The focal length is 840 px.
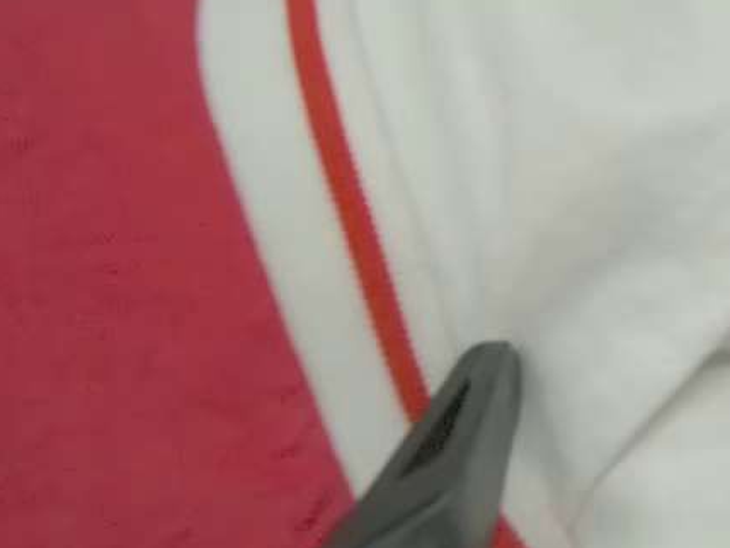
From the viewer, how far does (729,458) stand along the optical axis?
0.089 meters

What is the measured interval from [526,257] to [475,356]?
1.4 cm

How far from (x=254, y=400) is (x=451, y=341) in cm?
2.7

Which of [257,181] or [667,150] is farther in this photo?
[257,181]

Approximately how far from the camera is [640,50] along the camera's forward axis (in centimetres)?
11.1

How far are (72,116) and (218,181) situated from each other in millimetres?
25

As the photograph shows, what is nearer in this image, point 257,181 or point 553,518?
point 553,518

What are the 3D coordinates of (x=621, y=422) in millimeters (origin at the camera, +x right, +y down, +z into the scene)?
(29, 18, 95)

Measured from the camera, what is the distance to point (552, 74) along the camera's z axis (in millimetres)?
113

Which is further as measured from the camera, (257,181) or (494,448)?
(257,181)

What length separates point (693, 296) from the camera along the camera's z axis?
9.4 centimetres

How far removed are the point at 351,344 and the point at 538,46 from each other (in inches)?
1.88

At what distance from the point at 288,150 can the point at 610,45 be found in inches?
1.83

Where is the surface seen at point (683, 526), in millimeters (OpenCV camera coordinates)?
(34, 28, 87)

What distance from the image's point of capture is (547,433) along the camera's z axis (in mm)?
102

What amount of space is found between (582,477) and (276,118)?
0.066 meters

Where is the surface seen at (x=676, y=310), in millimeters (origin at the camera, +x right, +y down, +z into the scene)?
(36, 4, 95)

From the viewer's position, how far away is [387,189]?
119 mm

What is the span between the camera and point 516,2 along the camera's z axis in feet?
0.401

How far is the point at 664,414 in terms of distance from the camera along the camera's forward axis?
0.095 metres

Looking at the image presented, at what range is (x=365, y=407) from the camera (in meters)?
0.113
